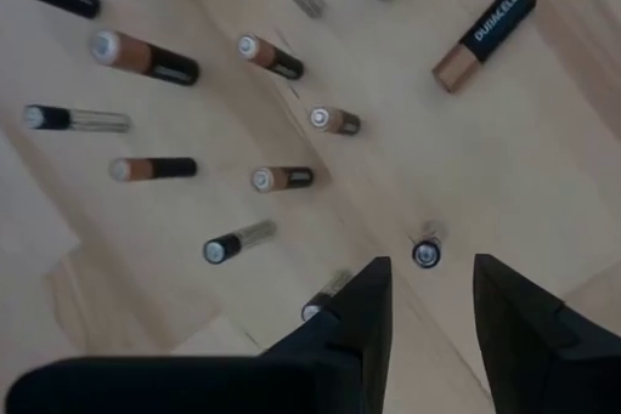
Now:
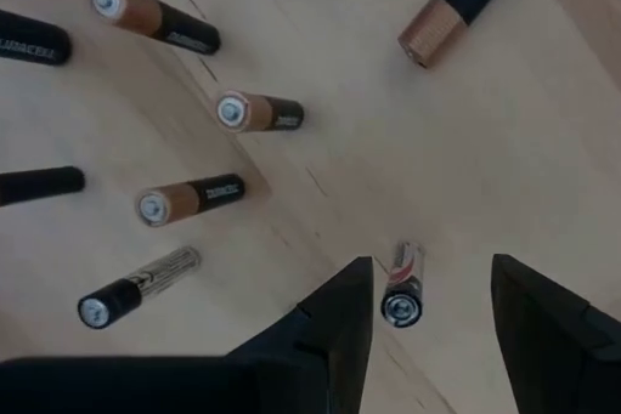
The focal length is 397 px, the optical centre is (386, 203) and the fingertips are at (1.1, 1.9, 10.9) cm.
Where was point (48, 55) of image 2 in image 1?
[186, 78]
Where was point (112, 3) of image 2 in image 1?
[250, 47]
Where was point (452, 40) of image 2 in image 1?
[470, 74]
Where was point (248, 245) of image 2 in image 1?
[312, 221]
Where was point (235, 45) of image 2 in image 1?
[314, 73]
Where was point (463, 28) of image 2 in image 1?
[478, 66]
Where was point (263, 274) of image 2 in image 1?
[321, 243]
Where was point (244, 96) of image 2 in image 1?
[328, 107]
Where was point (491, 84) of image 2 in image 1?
[498, 106]
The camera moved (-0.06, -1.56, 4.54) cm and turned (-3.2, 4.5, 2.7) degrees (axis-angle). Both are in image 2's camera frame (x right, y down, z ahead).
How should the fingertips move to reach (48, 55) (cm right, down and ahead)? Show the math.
In image 1: (186, 78)
Lens distortion: small
With the camera's turn undone = (186, 78) rotated by (3.2, -4.5, -2.7) degrees = (134, 58)
Shift in x = 134 - 48 = 86 px
Pixels from centre = 134 - 386 = -252 px
Depth = (focal length * move right - pixels from centre * move ahead) / shift = (397 * (-0.06) - (-252) * 4.54) / 86 = (-23.82 - (-1144.08)) / 86 = 1120.26 / 86 = 13.0 cm
Right of the camera = (x - centre x) * depth / focal length = (48 - 386) * 13.0 / 397 = -11.1 cm
Down from the camera = (y - centre y) * depth / focal length = (55 - 203) * 13.0 / 397 = -4.8 cm
Offset = (right, down, depth) - fingertips = (-11.1, -4.8, 13.0) - (1.1, 1.9, 10.9) = (-12.2, -6.7, 2.1) cm
Is that point where the fingertips would close? no
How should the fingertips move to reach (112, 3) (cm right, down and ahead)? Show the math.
In image 1: (250, 47)
Lens distortion: small
With the camera's turn undone = (250, 47) rotated by (3.2, -4.5, -2.7) degrees = (202, 23)
Shift in x = 202 - 112 = 90 px
Pixels from centre = 202 - 386 = -184 px
Depth = (focal length * move right - pixels from centre * move ahead) / shift = (397 * (-0.06) - (-184) * 4.54) / 90 = (-23.82 - (-835.36)) / 90 = 811.54 / 90 = 9.0 cm
Right of the camera = (x - centre x) * depth / focal length = (112 - 386) * 9.0 / 397 = -6.2 cm
Down from the camera = (y - centre y) * depth / focal length = (3 - 203) * 9.0 / 397 = -4.5 cm
Offset = (right, down, depth) - fingertips = (-6.2, -4.5, 9.0) - (1.1, 1.9, 10.9) = (-7.3, -6.4, -1.9) cm
Is that point where the fingertips would close? no
